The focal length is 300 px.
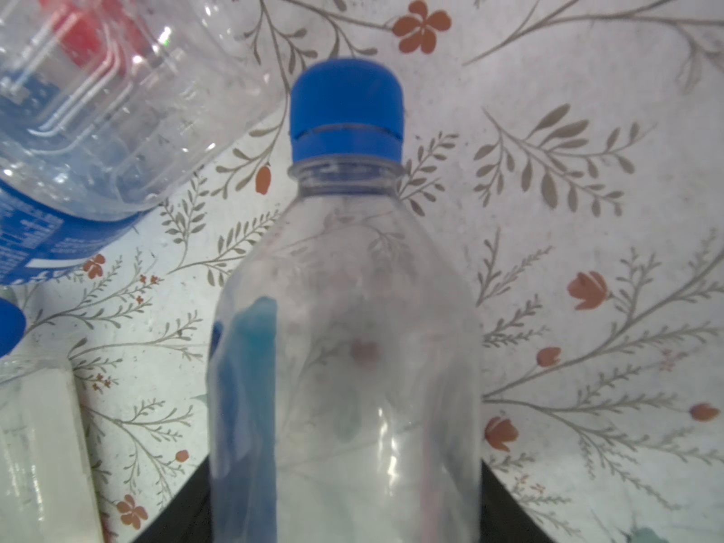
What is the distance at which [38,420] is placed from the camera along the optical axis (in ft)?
0.49

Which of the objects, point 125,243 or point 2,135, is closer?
point 2,135

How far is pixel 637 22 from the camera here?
97 mm

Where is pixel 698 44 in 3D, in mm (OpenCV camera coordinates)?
(101, -64, 95)

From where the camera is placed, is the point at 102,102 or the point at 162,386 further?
the point at 162,386

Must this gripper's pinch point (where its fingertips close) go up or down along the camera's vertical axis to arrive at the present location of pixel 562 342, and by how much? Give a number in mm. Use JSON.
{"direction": "up", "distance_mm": 25}

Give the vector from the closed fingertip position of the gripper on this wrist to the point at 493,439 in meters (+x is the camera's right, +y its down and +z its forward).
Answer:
(0.055, 0.010, 0.022)

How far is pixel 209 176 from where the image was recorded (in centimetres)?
12.9

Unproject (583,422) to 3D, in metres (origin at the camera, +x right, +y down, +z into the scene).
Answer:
(0.077, 0.049, 0.111)

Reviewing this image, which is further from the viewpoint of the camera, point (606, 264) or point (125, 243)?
point (125, 243)

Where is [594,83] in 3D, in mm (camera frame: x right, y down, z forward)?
(75, -57, 101)

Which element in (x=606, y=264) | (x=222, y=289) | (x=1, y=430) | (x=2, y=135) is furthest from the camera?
(x=1, y=430)

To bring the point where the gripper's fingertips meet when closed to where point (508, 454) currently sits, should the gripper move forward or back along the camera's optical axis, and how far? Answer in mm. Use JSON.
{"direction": "forward", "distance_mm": 22}

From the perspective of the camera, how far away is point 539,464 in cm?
11.6

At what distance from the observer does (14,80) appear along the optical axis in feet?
0.24

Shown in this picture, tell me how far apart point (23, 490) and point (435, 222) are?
0.883ft

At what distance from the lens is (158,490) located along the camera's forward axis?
0.494 ft

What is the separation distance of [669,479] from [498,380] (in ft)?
0.20

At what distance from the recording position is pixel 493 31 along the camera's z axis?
0.343 ft

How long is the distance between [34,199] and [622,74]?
18.5 centimetres

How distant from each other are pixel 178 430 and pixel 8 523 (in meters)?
0.14

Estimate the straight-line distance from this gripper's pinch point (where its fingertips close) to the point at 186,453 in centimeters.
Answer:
10.0

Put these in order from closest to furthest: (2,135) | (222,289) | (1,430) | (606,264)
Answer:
(2,135)
(606,264)
(222,289)
(1,430)

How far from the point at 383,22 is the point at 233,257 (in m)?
0.10

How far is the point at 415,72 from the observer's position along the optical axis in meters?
0.11

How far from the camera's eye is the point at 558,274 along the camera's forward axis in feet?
0.35

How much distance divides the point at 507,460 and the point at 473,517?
0.06 m
